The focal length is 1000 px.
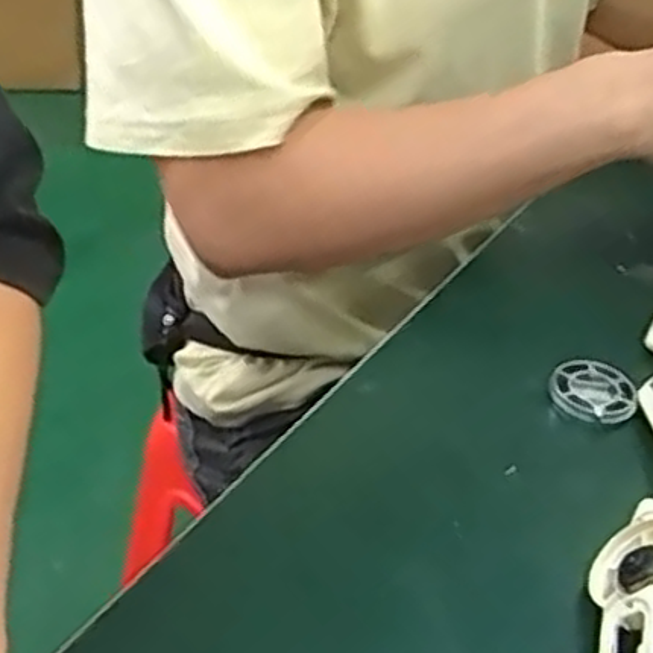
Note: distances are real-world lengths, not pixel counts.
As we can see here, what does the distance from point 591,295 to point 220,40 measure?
0.769ft

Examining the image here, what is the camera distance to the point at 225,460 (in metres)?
0.719

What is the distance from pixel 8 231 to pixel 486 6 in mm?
331

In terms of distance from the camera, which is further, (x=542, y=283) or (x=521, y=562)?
(x=542, y=283)

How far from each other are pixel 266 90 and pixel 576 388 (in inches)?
8.12

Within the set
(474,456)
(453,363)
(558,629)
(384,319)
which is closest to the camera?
(558,629)

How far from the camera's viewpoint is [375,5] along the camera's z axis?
1.732ft

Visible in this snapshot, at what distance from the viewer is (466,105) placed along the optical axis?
0.497 metres

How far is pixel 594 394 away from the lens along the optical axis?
45.4 centimetres

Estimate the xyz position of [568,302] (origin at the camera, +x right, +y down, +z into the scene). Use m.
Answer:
(0.130, -0.013, 0.527)

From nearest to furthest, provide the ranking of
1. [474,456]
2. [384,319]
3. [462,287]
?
[474,456], [462,287], [384,319]

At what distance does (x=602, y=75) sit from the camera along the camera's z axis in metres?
0.496

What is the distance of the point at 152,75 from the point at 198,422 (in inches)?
12.26

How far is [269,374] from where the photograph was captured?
69.4 centimetres

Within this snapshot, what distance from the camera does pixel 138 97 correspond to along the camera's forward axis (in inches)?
19.88

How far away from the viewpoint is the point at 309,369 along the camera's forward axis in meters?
0.690

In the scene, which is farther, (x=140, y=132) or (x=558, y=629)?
(x=140, y=132)

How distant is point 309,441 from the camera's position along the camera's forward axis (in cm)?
41.9

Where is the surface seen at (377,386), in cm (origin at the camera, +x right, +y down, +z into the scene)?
(2.3, 2.7, 45.1)

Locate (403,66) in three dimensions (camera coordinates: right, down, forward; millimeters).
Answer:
(42, -141, 543)

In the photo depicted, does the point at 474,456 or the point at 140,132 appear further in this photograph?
the point at 140,132

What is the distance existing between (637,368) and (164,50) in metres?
0.274

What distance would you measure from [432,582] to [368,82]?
292 millimetres
